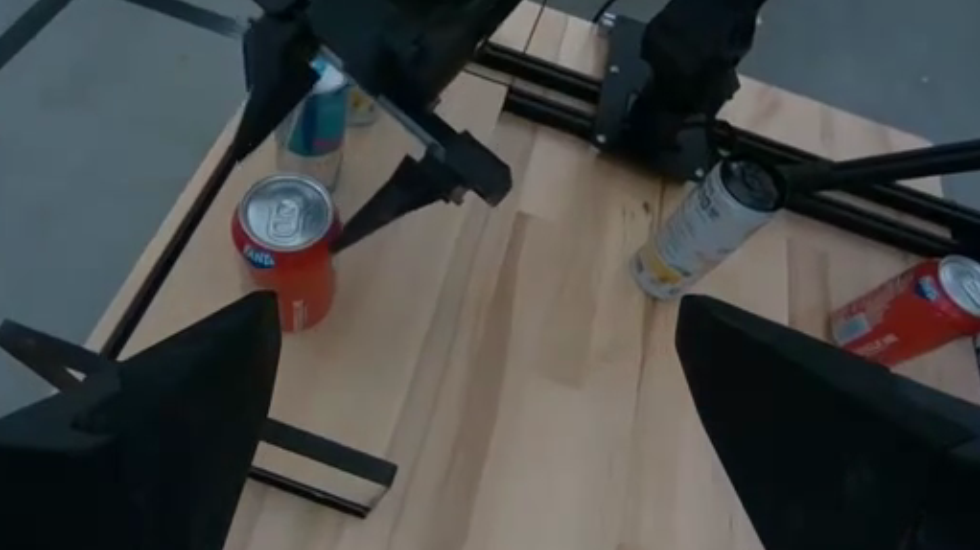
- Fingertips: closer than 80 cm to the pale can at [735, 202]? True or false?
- true
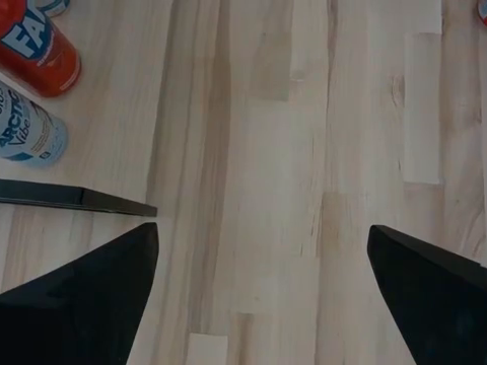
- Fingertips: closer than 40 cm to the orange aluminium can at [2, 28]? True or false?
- true
